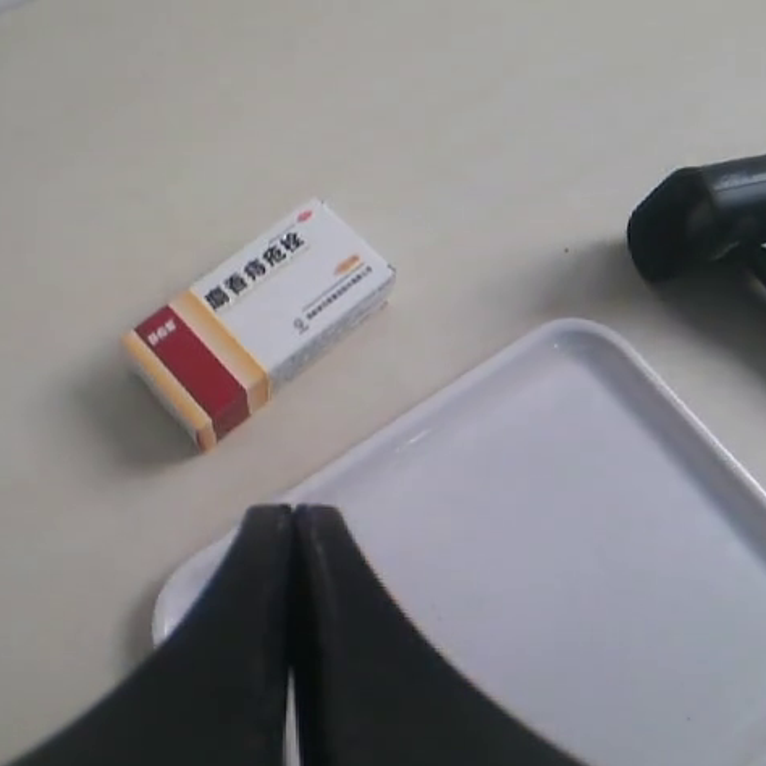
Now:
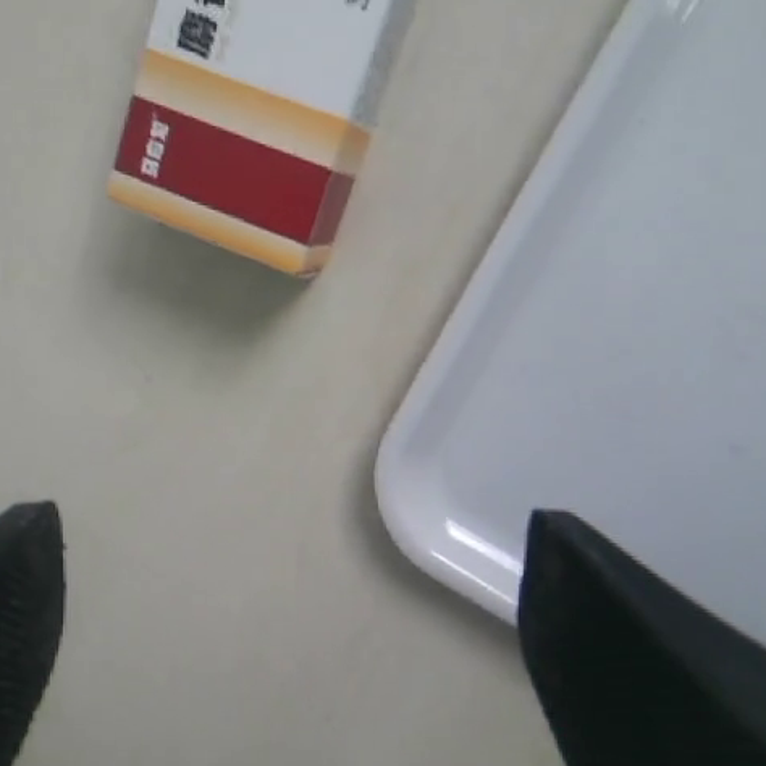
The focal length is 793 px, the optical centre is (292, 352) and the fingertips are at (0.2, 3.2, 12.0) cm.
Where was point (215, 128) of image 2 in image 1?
[198, 339]
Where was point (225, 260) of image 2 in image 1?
[150, 420]
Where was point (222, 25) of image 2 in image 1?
[231, 301]
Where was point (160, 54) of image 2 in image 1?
[193, 295]
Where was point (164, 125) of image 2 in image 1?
[173, 324]
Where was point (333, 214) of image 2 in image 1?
[232, 418]
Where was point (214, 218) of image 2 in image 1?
[170, 379]
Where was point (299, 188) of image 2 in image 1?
[224, 389]
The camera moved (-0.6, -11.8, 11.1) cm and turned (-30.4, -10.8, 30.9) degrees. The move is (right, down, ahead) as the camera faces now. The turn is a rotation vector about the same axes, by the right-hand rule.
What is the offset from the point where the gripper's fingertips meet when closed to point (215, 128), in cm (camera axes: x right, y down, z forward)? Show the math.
In image 1: (198, 339)
Lens distortion: small
With the camera's turn undone = (198, 339) rotated by (30.4, 10.8, -30.9) degrees = (224, -87)
Disparity in y = -87 - 128 = -215 px
Pixels from centre = -87 - 352 = -439 px
Depth = (focal length * move down - pixels from centre * move ahead) / disparity = (793 * (-11.8) - (-439) * 11.1) / (-215) = (-9357.4 - (-4872.9)) / (-215) = -4484.5 / (-215) = 20.9 cm
Right of the camera = (x - centre x) * depth / focal length = (215 - 292) * 20.9 / 793 = -2.0 cm
Down from the camera = (y - centre y) * depth / focal length = (128 - 352) * 20.9 / 793 = -5.9 cm
Offset = (right, down, depth) - fingertips = (-2.0, -5.9, 20.9) - (0.2, 3.2, 12.0) = (-2.2, -9.1, 8.9) cm
Would the fingertips close on that exact spot? no
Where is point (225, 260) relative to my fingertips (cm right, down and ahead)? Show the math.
In image 1: (150, 420)
Lens distortion: small
With the camera's turn undone = (150, 420) rotated by (30.4, 10.8, -30.9) degrees = (232, 27)
Disparity in y = 27 - 260 = -233 px
Pixels from centre = 27 - 352 = -325 px
Depth = (focal length * move down - pixels from centre * move ahead) / disparity = (793 * (-11.8) - (-325) * 11.1) / (-233) = (-9357.4 - (-3607.5)) / (-233) = -5749.9 / (-233) = 24.7 cm
Right of the camera = (x - centre x) * depth / focal length = (225 - 292) * 24.7 / 793 = -2.1 cm
Down from the camera = (y - centre y) * depth / focal length = (260 - 352) * 24.7 / 793 = -2.9 cm
Offset = (right, down, depth) - fingertips = (-2.1, -2.9, 24.7) - (0.2, 3.2, 12.0) = (-2.3, -6.1, 12.7) cm
Would the fingertips close on that exact spot? no
